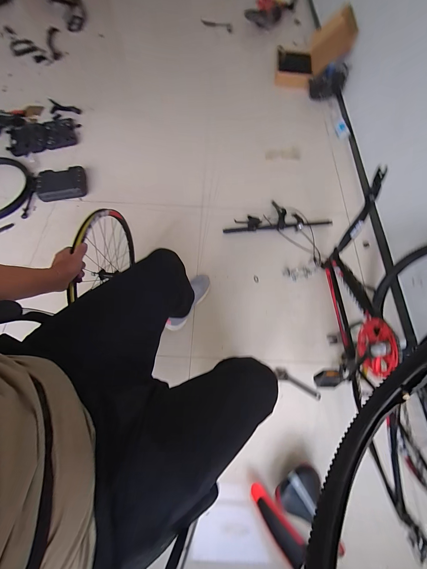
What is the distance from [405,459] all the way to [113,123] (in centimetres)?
210.2

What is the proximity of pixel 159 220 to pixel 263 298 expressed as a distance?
66.9cm

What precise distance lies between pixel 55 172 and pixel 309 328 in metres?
1.504

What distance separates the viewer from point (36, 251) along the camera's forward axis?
122.1 centimetres

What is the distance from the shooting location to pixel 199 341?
1.022 meters

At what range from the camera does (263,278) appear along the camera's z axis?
1.114m

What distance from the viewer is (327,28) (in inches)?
58.79

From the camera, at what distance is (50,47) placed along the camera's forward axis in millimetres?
1657

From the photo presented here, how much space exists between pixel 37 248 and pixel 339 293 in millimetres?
1458

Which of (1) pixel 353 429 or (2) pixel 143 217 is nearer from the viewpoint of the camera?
(1) pixel 353 429

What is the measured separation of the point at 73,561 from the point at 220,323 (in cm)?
80.8

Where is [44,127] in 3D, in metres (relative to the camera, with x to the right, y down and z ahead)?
(-1.005, -0.938, 1.441)

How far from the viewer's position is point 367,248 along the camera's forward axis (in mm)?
1183

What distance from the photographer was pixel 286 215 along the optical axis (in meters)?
1.191

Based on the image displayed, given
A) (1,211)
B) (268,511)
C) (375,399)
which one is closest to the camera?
(375,399)

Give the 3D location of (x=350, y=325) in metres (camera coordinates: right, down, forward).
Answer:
(0.579, 0.172, 1.023)

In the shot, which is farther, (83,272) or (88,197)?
(88,197)

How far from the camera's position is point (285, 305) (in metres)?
1.068

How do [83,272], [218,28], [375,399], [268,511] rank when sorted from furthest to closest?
[218,28]
[268,511]
[83,272]
[375,399]

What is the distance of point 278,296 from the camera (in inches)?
42.55

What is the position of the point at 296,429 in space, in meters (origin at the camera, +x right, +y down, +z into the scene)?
(0.298, 0.518, 0.864)

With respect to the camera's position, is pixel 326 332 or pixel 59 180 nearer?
pixel 326 332

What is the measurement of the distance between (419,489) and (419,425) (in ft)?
0.594
